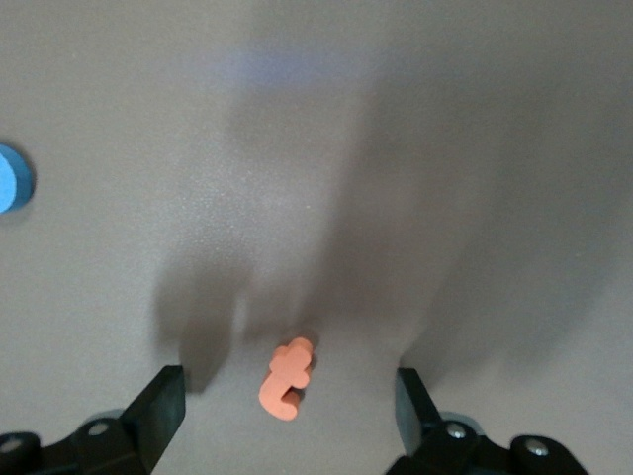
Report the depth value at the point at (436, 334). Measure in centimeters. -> 14.5
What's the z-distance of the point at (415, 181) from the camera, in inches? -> 5.3
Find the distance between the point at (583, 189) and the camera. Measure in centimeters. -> 13.2
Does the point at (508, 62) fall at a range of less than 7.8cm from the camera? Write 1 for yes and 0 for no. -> 0
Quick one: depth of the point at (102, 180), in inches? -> 5.4
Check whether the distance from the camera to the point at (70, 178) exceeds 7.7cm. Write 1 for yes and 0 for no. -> 1
